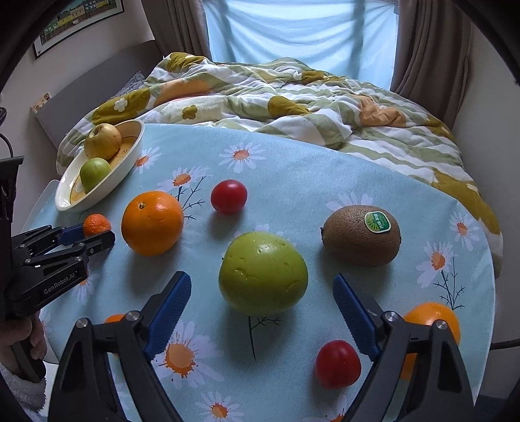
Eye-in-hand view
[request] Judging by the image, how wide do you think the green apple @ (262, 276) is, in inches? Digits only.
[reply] 2
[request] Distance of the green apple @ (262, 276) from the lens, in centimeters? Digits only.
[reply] 10
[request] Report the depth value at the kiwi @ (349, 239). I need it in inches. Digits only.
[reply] 5
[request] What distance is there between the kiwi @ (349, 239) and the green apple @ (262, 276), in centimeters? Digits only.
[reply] 7
